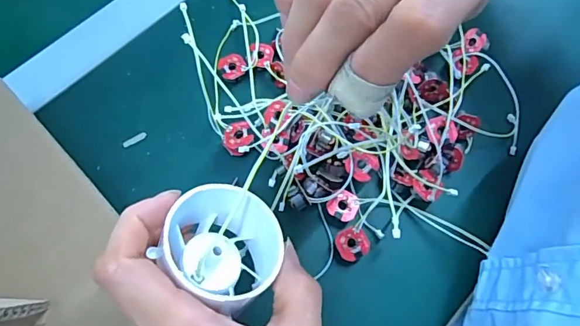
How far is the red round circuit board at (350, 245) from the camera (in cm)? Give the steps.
Opposite edges: (353, 226), (353, 263)
Physical size ~ 2.4 cm
Apparent size = 263 - 226 = 37 px
Focal length ~ 450 px
Depth = focal length * physical size / apparent size = 450 * 2.4 / 37 = 29.2 cm
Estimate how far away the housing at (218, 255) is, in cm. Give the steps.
Opposite edges: (169, 208), (275, 279)
Physical size ~ 5.7 cm
Apparent size = sqrt((275 - 169)**2 + (279 - 208)**2) = 128 px
Depth = focal length * physical size / apparent size = 450 * 5.7 / 128 = 20.0 cm
